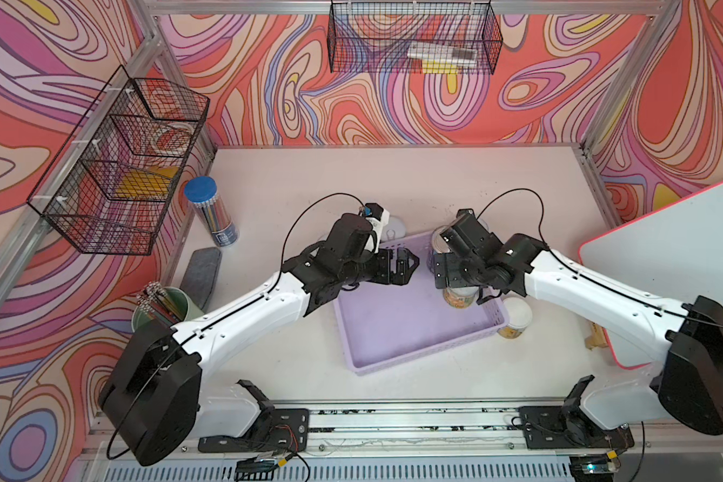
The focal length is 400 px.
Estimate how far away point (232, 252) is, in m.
1.01
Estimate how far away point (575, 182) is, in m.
1.16
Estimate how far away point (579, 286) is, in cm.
51.7
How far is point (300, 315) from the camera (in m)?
0.57
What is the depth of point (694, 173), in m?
0.84
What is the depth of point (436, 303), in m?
0.91
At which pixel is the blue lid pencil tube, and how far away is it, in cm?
(226, 233), 97.1 cm
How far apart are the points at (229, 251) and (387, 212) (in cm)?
48.6
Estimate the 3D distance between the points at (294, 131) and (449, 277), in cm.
70.3
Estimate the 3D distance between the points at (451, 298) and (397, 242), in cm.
17.4
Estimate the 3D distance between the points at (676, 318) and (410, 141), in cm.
90.2
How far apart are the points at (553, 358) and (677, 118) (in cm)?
60.3
